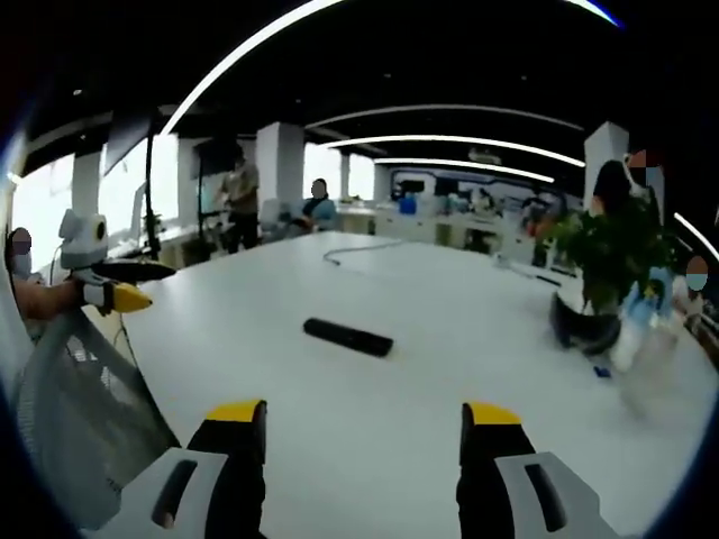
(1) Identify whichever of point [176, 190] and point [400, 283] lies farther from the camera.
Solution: It's point [176, 190].
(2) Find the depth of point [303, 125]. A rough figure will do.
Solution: I'd say 3.4 m.
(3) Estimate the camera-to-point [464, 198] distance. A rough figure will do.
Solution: 4.4 m, roughly.
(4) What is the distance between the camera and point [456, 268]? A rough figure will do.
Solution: About 0.8 m.
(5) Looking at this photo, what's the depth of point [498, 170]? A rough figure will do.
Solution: Roughly 4.3 m from the viewpoint.
